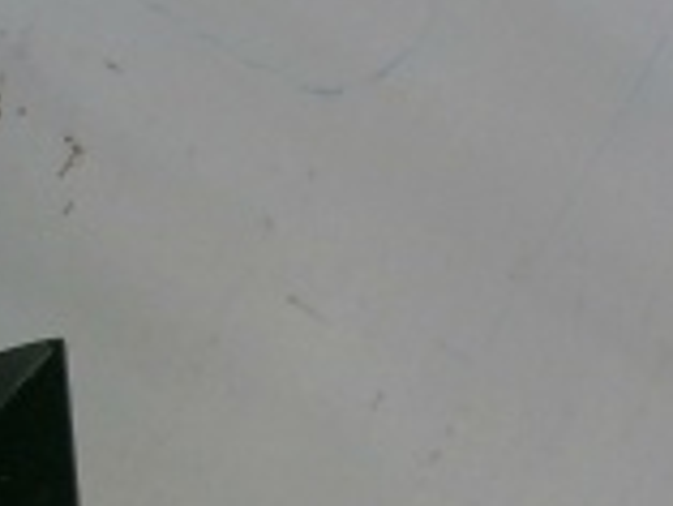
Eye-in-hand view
What's the depth to the surface at x=92, y=263?
Answer: 32.5 centimetres
What's the depth to the surface at x=23, y=255?
Answer: 32.7 centimetres
What's the depth to the surface at x=280, y=216?
Answer: 32.2 centimetres
What's the depth to the surface at x=340, y=216?
Answer: 32.1 centimetres
